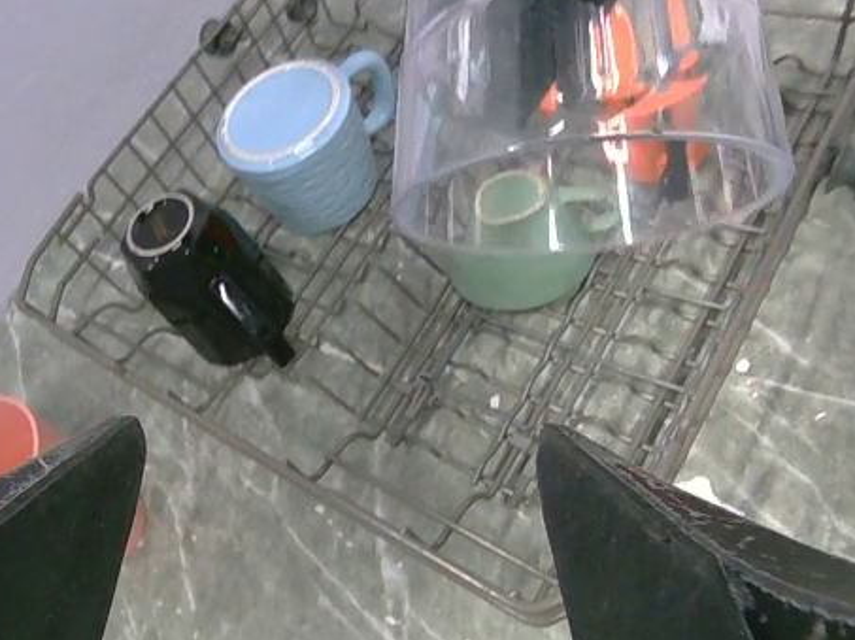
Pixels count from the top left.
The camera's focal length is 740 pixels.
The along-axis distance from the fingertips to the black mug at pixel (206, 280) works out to 10 inches.
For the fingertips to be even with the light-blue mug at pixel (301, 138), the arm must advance 13 inches.
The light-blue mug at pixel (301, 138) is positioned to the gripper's left.
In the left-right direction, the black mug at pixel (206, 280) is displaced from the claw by 4 inches to the left.
